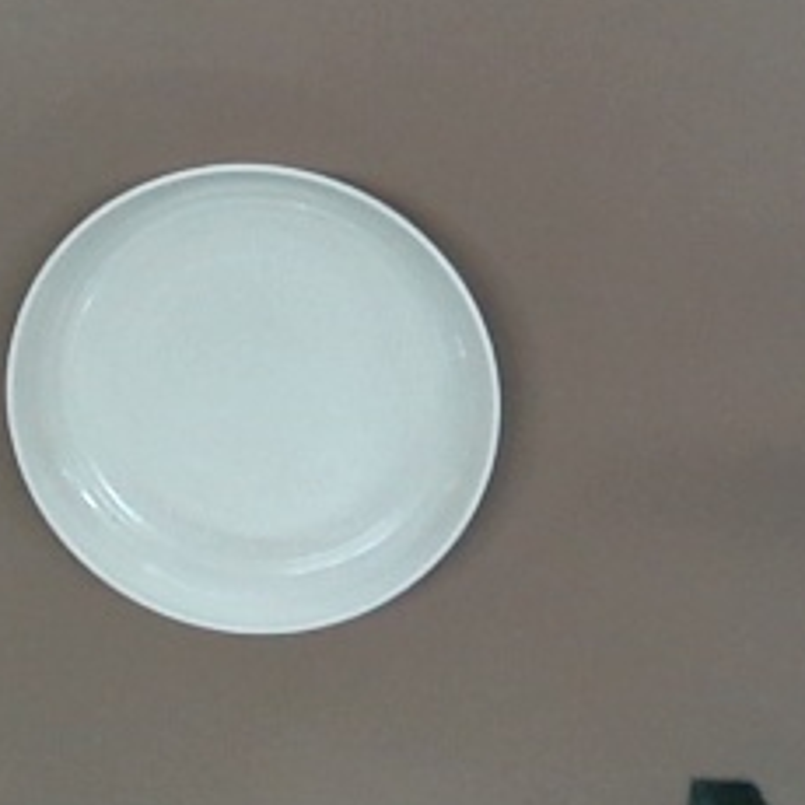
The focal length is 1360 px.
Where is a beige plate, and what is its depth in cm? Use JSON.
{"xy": [257, 400], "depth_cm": 56.4}
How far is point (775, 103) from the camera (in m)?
0.526
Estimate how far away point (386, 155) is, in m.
0.539
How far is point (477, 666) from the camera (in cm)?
59.6
